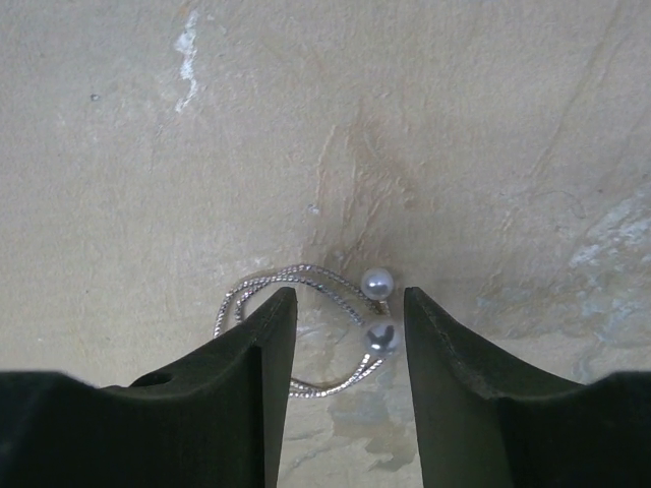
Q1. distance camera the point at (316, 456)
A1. about 7.7 inches

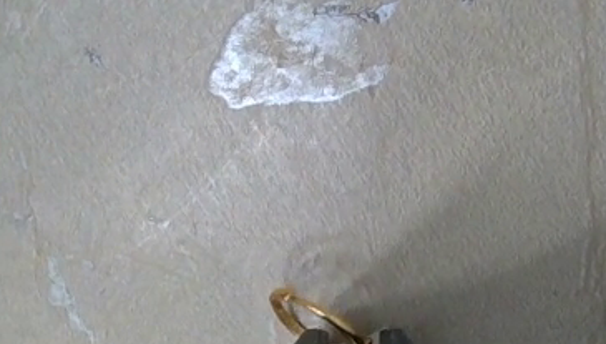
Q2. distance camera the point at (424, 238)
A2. about 5.5 inches

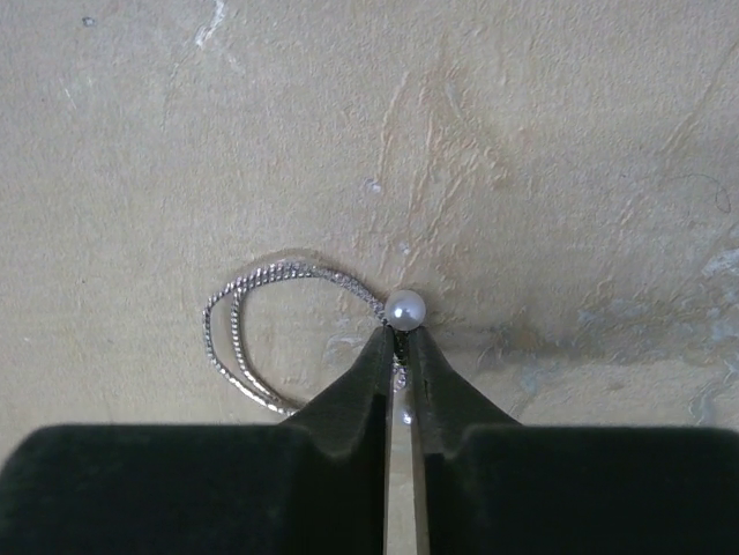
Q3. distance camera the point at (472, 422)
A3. about 3.1 inches

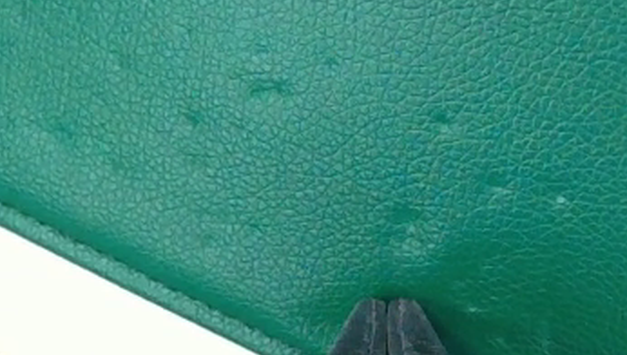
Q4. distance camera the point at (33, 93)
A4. about 6.4 inches

